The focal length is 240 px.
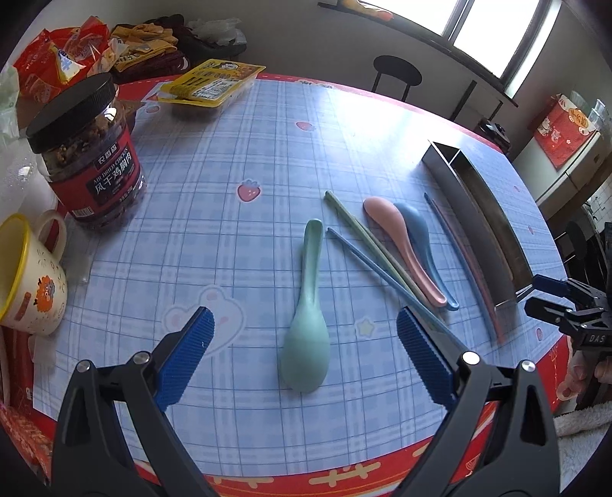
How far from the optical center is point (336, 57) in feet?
2.941

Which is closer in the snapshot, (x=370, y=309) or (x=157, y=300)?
(x=157, y=300)

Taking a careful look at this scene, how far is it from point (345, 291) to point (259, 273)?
0.078 m

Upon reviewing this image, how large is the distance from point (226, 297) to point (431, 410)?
0.219 meters

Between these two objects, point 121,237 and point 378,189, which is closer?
point 121,237

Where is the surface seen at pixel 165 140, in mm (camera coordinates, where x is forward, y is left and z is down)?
(257, 191, -143)

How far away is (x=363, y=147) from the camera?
0.326m

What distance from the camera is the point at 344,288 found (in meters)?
0.208

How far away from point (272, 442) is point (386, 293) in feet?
0.549

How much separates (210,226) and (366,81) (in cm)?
126.2

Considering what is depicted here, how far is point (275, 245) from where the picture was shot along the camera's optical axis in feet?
0.706

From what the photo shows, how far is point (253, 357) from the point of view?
0.536 feet

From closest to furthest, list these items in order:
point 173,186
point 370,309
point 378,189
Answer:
point 370,309 → point 173,186 → point 378,189

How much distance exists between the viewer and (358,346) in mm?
183

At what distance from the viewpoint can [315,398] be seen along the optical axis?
156mm

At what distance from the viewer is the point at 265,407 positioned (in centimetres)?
14.5

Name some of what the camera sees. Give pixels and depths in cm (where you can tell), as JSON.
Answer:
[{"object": "dark-lidded jar", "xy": [84, 153]}, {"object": "pink spoon", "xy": [398, 237], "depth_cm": 23.5}, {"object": "green chopstick", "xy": [360, 229], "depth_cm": 23.7}, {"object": "yellow-rimmed mug", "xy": [27, 275]}, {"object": "mint-green spoon", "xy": [306, 306], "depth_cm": 18.3}, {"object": "blue chopstick", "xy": [373, 265], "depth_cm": 22.0}]

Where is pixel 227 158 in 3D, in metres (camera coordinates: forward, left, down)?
(0.258, 0.094, -0.104)
